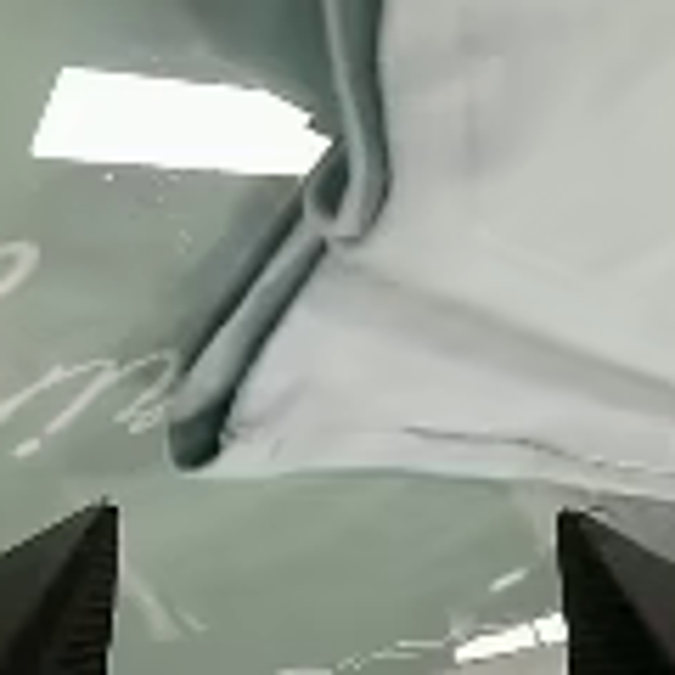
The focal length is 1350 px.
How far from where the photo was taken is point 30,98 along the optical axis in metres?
0.166

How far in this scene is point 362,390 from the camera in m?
0.242

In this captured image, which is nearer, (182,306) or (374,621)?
(182,306)

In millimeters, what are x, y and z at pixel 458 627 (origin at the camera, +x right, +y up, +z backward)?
(32, -76, -353)

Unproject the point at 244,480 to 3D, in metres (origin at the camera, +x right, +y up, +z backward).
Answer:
(-0.017, -0.027, -0.253)

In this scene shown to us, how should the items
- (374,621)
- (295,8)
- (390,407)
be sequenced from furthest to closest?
1. (374,621)
2. (390,407)
3. (295,8)

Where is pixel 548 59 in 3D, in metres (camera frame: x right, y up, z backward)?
(0.032, 0.042, -0.203)

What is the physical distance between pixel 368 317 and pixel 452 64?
2.00 inches

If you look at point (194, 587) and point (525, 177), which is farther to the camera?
point (194, 587)

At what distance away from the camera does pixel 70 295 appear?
0.194 meters

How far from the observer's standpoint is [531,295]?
24.2 centimetres

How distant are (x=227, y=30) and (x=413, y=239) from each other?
0.180 ft

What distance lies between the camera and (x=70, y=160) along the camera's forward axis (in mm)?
176

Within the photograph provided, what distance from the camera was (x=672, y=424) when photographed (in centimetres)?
31.7

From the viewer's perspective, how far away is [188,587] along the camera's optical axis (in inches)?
10.73

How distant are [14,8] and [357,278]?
8.1cm

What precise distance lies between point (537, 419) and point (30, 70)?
0.151 meters

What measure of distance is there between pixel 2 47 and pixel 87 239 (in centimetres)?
3.5

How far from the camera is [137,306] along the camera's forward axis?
203 millimetres

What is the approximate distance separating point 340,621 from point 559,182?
13.7 centimetres

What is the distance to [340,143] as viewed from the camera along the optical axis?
0.647 feet

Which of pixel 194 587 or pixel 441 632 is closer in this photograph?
pixel 194 587

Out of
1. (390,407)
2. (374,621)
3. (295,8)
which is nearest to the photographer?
(295,8)
